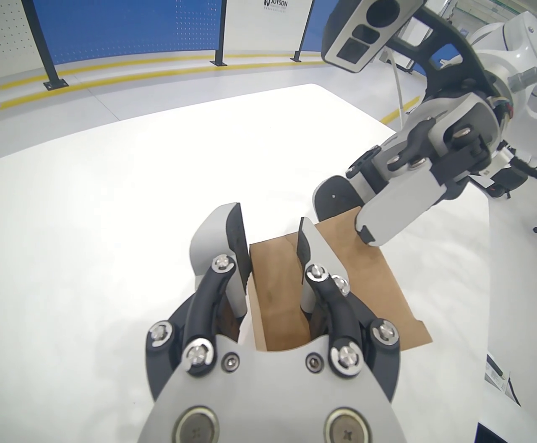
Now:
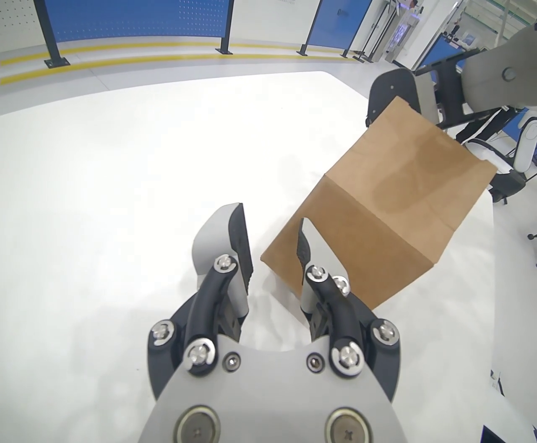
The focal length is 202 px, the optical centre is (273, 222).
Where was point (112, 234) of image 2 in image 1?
[107, 272]
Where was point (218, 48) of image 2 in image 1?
[213, 61]
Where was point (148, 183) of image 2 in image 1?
[140, 217]
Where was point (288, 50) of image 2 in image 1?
[282, 57]
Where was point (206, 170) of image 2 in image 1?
[195, 200]
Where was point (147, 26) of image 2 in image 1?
[142, 44]
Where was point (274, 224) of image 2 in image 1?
hidden
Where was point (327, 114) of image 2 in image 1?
[316, 129]
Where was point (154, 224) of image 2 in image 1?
[146, 259]
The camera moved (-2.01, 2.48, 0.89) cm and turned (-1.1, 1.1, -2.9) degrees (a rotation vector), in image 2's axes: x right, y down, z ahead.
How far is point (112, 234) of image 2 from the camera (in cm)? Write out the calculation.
In image 1: (107, 272)
Lens distortion: too large to triangulate
Estimated depth ≈ 16.8 cm
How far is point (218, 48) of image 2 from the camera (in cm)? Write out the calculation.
In image 1: (213, 61)
Lens distortion: too large to triangulate
Estimated depth ≈ 206.4 cm
